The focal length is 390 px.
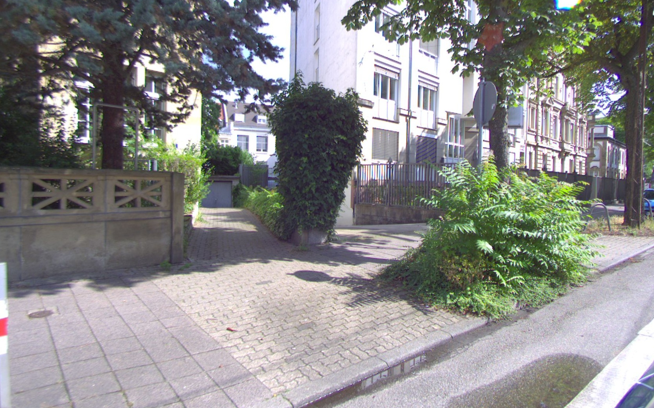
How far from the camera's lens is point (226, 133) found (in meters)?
54.5

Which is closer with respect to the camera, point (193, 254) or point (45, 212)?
point (45, 212)

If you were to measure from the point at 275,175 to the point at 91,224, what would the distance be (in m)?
3.59

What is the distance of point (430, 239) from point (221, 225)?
6518 millimetres

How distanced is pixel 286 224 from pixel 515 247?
179 inches

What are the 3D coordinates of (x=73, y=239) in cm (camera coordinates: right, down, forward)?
(-338, 46, 532)

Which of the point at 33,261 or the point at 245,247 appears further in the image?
the point at 245,247

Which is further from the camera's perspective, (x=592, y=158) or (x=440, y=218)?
(x=592, y=158)

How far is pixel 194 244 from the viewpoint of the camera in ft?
26.0

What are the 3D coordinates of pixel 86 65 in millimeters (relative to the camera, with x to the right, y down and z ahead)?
(-2445, -1358, 3984)

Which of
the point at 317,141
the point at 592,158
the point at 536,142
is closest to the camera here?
the point at 317,141

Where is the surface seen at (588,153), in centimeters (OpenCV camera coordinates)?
(3025, -560, 4446)

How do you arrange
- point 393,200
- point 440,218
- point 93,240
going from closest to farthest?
point 93,240
point 440,218
point 393,200

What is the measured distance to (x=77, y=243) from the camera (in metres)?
5.36

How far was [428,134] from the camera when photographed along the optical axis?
21.9m

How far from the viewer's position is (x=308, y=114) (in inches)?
293

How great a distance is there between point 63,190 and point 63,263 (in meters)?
0.94

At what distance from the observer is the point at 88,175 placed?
5.40 metres

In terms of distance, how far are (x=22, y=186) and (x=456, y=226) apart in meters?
5.42

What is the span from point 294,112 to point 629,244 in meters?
9.10

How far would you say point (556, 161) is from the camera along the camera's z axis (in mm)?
38107

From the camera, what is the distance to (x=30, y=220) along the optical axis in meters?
5.00

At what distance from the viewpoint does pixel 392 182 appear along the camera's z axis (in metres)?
16.4
